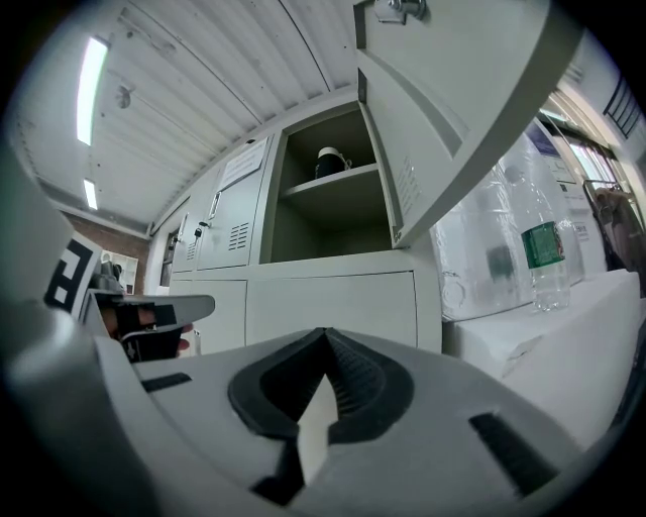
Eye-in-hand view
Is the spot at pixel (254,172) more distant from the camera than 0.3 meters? Yes
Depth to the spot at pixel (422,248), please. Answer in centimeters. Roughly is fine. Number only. 18
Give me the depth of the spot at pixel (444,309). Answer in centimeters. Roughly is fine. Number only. 20
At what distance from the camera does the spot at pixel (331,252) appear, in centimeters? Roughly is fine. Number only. 66
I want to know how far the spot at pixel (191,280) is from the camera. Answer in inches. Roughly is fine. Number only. 16
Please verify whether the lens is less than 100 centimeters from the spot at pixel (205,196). Yes
